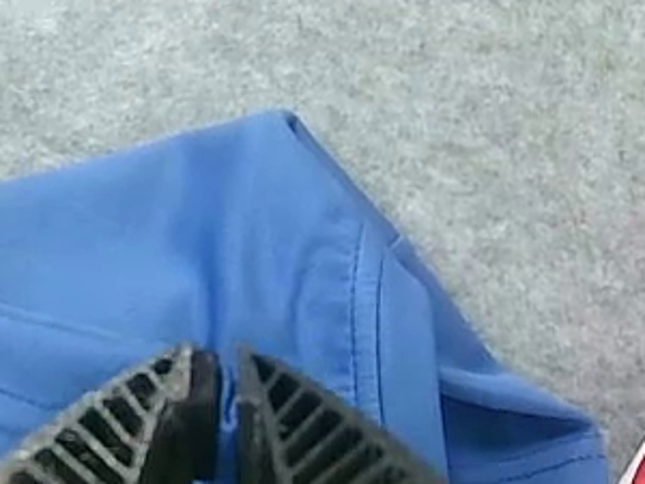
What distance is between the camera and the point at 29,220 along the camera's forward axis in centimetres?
29.0

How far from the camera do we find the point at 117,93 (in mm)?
323

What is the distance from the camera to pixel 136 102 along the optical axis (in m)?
0.32

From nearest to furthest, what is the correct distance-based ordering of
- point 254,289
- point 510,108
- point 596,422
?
1. point 254,289
2. point 596,422
3. point 510,108

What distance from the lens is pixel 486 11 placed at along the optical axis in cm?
35.1

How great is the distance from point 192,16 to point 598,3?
0.15 metres

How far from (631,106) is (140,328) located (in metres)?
0.19

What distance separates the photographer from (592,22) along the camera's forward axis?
35.4cm

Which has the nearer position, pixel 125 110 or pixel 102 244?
pixel 102 244

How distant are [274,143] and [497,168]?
8.3 cm

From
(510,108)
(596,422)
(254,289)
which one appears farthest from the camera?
(510,108)

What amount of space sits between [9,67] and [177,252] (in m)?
0.09

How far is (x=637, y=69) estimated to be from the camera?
349 millimetres

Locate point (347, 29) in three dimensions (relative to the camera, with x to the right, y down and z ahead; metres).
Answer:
(0.009, -0.075, 0.342)

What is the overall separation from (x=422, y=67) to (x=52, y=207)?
135mm

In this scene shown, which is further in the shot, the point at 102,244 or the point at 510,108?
the point at 510,108

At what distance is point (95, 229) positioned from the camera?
290 mm

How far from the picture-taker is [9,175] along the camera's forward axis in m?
0.31

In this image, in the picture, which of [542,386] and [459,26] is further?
[459,26]

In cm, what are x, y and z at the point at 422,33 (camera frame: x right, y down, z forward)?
(3.5, -7.3, 34.5)

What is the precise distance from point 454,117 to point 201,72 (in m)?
0.09

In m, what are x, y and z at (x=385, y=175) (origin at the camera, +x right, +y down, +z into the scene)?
(0.021, -0.022, 0.325)

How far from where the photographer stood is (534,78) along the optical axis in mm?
344
